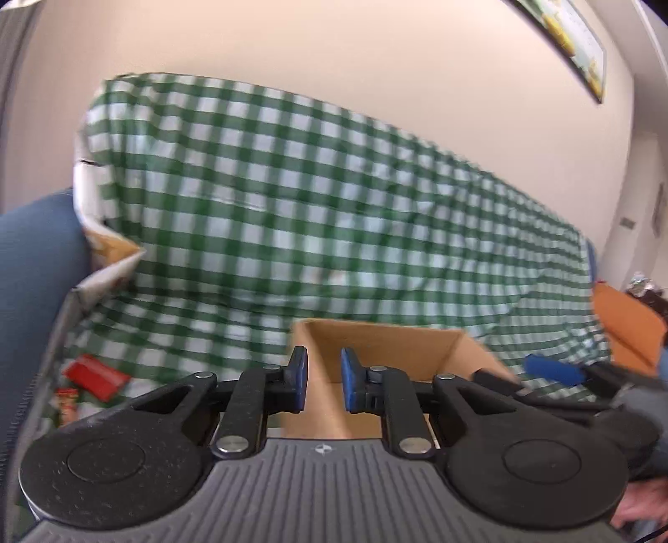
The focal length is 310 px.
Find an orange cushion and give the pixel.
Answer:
[626,329]

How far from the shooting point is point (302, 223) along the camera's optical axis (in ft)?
1.89

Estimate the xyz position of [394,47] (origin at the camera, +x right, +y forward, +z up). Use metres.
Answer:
(0.182, 0.632, 0.602)

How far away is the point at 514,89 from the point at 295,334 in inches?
42.37

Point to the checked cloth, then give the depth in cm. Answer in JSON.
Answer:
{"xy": [334, 208], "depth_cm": 59.7}

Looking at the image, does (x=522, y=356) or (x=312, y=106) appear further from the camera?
(x=522, y=356)

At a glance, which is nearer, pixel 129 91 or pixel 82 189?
pixel 82 189

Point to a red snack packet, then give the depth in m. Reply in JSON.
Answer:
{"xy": [97, 376], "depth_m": 0.298}

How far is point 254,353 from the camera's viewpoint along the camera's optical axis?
0.47m

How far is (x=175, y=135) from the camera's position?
44.2 cm

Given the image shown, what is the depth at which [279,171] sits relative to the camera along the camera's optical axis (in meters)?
0.55

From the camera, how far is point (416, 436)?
2.46 inches

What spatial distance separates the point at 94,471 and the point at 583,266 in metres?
1.52

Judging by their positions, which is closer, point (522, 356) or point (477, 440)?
point (477, 440)

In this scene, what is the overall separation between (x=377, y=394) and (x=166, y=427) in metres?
0.07

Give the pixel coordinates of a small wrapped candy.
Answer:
(66,404)

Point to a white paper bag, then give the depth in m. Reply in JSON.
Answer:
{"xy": [109, 272], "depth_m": 0.352}

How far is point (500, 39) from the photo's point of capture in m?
0.69

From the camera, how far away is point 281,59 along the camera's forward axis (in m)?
0.58

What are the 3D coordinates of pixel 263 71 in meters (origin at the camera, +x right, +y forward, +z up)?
(-0.140, 0.584, 0.471)

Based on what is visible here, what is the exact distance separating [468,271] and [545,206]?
0.52m

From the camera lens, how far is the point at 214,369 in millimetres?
402

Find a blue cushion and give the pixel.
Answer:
[37,267]
